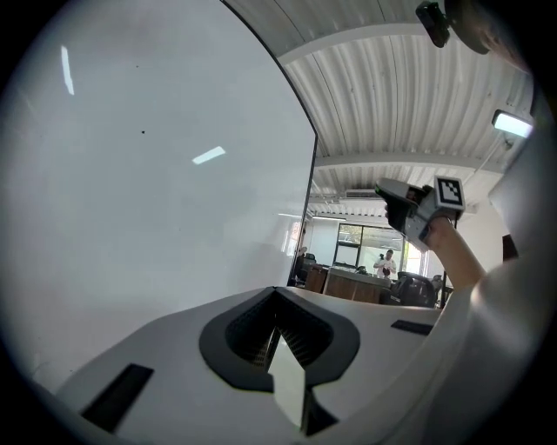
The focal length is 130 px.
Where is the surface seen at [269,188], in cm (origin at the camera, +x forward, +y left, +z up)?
(27.4, 2.0, 7.0)

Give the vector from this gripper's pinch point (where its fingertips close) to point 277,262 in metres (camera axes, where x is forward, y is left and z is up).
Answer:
(0.219, 0.012, -0.053)

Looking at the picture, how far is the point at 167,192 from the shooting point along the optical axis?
0.121 meters

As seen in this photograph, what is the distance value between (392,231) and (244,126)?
539.2 centimetres

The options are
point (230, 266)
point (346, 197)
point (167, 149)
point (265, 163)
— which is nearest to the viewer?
point (167, 149)

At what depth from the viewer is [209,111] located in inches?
5.54

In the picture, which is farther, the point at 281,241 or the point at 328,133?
the point at 328,133

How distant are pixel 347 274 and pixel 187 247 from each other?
5.650 ft

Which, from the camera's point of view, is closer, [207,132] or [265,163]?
[207,132]

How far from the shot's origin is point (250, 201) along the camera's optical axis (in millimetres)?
233

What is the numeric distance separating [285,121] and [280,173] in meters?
0.147

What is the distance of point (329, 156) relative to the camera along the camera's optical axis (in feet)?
7.023

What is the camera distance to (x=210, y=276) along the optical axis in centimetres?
17.6

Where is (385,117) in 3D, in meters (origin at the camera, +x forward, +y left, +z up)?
(1.114, -1.327, 1.293)

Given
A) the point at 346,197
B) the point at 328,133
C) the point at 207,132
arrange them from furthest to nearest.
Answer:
the point at 346,197, the point at 328,133, the point at 207,132

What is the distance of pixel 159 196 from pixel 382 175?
311.5 centimetres

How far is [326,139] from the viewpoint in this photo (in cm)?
179.8

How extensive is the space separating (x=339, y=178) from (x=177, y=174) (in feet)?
10.221

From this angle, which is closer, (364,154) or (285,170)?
(285,170)

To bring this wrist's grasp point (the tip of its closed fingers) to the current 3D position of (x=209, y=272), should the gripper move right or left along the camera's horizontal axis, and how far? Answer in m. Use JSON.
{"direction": "left", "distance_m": 0.111}

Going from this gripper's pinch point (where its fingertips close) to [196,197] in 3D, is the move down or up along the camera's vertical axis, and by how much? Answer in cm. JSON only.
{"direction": "up", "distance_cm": 8.3}

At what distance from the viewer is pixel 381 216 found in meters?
3.823

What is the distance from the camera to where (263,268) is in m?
0.284

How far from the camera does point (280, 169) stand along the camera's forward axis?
302 mm

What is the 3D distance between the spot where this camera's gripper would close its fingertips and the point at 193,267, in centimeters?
13.1

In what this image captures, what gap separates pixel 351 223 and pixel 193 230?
4.984 metres

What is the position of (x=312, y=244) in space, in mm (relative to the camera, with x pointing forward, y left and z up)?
(4708, -1217, -874)
